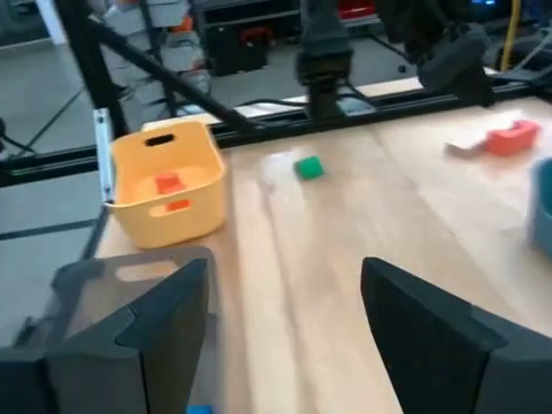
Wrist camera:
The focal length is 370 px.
Input: Figure out whether the point at column 44, row 277 or the point at column 202, row 152 is nearer the camera. Tell me briefly.
Output: The nearer one is the point at column 202, row 152.
Input: camera to the point at column 202, row 33 distance pls
Tell me briefly.
Output: Depth: 325.8 centimeters.
Input: Distance from camera to the point at column 123, row 259: does it exceed 100 centimeters? (yes/no)
Output: no
